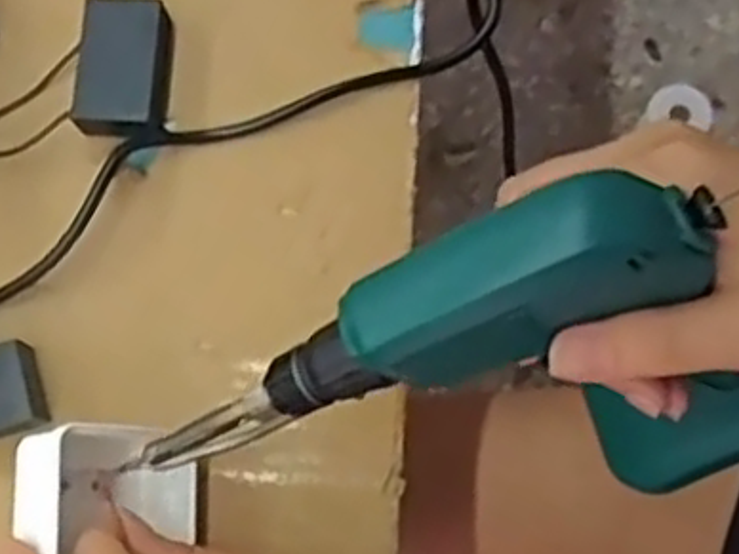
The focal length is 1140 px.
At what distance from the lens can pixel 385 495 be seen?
1.286 feet

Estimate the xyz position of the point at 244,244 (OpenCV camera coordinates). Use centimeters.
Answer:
(-4.5, -1.2, 41.0)

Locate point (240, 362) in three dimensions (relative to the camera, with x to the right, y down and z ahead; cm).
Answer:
(-4.5, 3.0, 39.9)

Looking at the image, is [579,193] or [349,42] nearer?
[579,193]

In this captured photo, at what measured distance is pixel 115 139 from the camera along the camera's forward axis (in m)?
0.41

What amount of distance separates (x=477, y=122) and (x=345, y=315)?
90.0 centimetres

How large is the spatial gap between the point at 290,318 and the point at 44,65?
135 mm

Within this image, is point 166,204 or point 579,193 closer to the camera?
point 579,193

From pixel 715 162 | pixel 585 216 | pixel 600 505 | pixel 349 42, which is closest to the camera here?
pixel 585 216

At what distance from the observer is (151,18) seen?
0.42 m

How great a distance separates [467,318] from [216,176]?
5.95 inches

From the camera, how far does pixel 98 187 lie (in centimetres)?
41.1

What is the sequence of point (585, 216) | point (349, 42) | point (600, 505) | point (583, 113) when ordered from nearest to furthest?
1. point (585, 216)
2. point (349, 42)
3. point (600, 505)
4. point (583, 113)

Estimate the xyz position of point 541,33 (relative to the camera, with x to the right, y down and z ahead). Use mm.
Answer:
(179, -253, 1184)

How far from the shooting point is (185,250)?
16.19 inches

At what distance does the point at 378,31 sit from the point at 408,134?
0.140ft

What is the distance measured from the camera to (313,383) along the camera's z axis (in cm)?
32.4

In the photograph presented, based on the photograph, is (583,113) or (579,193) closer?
(579,193)

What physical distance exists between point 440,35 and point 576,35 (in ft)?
0.48

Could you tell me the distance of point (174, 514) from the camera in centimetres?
37.6

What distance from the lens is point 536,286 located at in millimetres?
289

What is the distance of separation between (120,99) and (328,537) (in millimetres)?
171

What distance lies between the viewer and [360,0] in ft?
1.42
